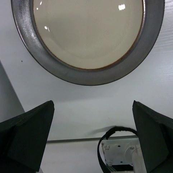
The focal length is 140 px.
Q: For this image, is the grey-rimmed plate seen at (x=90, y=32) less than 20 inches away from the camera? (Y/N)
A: Y
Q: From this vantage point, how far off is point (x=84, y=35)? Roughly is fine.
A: I'd say 24 centimetres.
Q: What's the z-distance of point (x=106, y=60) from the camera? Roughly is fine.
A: Roughly 25 centimetres.
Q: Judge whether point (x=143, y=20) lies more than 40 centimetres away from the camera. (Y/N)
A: N
